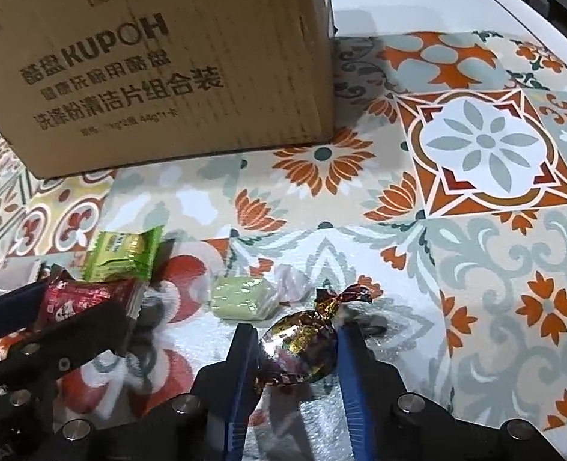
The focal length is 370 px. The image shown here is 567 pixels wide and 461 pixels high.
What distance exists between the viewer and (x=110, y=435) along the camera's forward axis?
0.065 m

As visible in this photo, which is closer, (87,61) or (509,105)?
(87,61)

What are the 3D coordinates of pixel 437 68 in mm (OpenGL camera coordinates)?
(106, 113, -224)

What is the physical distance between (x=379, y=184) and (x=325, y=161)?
0.033 m

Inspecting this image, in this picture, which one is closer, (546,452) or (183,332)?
(546,452)

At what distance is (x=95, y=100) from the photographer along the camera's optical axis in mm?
180

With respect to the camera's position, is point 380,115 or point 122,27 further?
point 380,115

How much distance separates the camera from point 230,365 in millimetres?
93

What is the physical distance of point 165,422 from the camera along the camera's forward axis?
68 millimetres

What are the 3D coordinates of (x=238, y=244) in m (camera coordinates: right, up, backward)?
(-0.021, -0.007, -0.173)

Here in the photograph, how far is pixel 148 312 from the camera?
162mm

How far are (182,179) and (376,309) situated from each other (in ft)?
0.436

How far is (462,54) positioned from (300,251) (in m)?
0.201

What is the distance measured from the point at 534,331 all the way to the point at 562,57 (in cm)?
23.7

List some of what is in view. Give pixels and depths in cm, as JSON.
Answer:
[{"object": "foil-wrapped candy", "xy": [301, 346], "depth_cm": 11.4}]

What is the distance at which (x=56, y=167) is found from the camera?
0.235 m

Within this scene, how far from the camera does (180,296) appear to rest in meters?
0.163

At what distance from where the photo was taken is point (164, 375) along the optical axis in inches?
5.59
